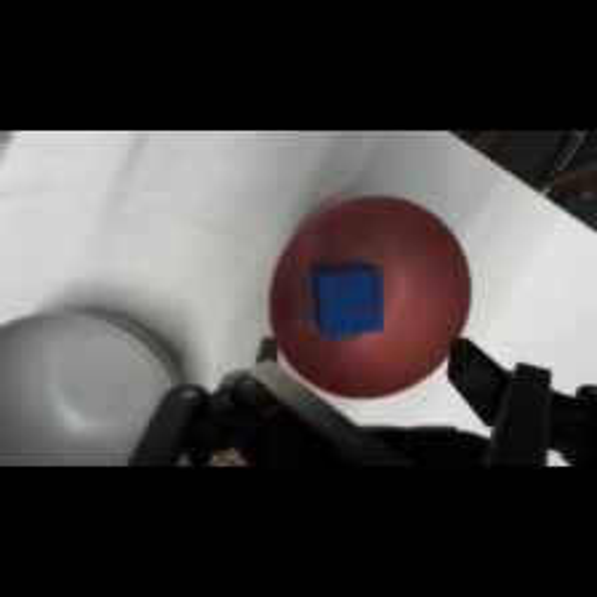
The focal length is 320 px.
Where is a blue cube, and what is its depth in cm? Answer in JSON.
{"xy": [347, 302], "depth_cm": 28.1}
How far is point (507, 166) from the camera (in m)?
1.301
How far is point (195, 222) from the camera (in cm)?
29.6
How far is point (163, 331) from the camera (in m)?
0.313
